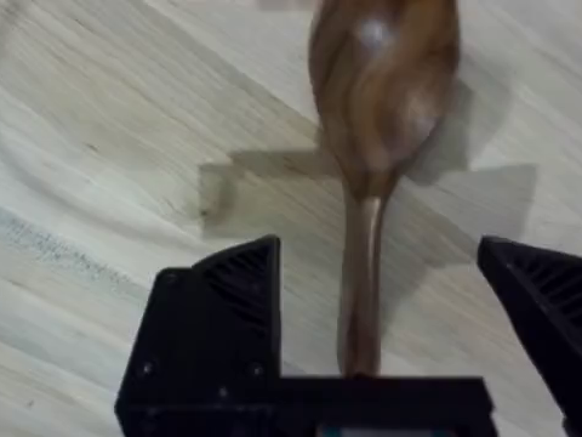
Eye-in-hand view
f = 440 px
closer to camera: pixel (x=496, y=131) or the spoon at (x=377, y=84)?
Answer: The spoon at (x=377, y=84) is the nearer one.
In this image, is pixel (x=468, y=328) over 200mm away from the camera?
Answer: Yes
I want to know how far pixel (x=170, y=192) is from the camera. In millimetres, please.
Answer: That's 243mm.
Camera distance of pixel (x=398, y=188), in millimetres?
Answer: Maybe 248mm.
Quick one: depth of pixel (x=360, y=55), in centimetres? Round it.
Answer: About 20cm.
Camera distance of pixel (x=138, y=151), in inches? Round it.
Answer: Close to 9in.
